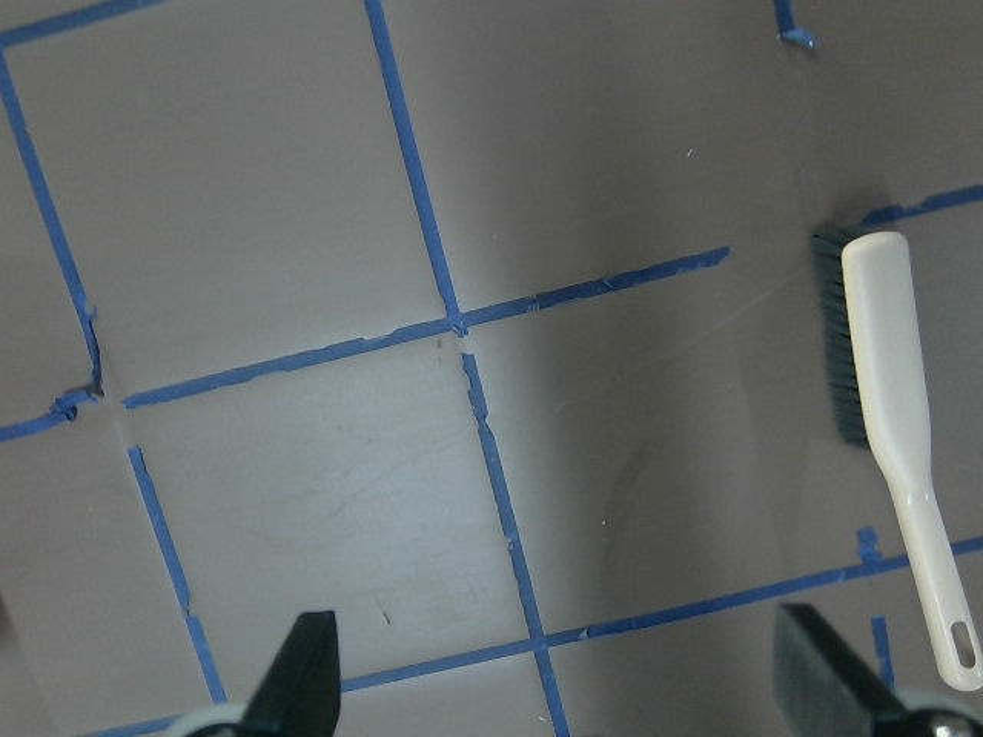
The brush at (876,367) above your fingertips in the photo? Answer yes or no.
yes

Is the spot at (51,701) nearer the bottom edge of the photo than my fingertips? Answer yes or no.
yes

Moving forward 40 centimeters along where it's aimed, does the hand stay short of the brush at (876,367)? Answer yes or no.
no

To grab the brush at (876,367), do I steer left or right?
right

